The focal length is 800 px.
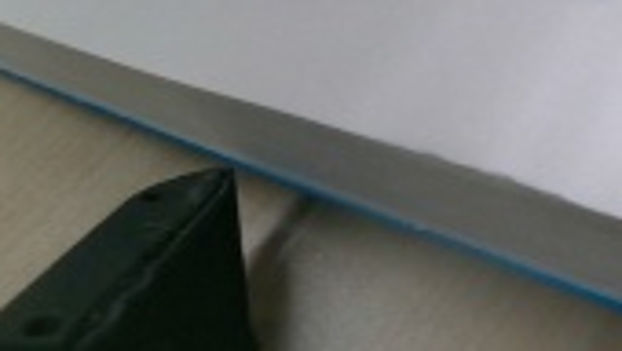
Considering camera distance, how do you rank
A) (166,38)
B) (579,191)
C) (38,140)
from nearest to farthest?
(579,191)
(166,38)
(38,140)

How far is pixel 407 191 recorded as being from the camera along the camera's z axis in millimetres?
87

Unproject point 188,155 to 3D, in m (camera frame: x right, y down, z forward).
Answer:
(-0.017, -0.003, 0.123)

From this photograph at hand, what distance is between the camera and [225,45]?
9.2 centimetres

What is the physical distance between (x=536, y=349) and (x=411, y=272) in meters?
0.020

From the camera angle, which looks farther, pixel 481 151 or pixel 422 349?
pixel 422 349

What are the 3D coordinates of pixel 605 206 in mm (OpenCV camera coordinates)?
(26, 3, 67)

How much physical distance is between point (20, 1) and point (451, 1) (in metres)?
0.056

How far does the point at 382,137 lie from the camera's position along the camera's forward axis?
7.9cm

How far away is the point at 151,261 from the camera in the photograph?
77mm

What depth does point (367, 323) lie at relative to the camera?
0.108 meters

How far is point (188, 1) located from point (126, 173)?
0.036m

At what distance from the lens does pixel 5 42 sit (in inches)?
4.47

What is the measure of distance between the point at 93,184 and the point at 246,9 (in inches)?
1.72

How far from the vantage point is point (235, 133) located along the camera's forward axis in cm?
9.1

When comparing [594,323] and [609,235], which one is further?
[594,323]

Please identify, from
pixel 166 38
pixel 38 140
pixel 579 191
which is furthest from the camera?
pixel 38 140

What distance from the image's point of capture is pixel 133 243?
78mm

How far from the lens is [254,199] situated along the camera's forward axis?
0.119 m

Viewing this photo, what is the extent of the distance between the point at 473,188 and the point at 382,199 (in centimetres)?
1.8

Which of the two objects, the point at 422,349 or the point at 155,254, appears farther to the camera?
the point at 422,349

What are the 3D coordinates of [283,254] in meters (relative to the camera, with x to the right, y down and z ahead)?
(-0.003, 0.011, 0.115)

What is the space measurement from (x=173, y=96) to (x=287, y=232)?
29mm
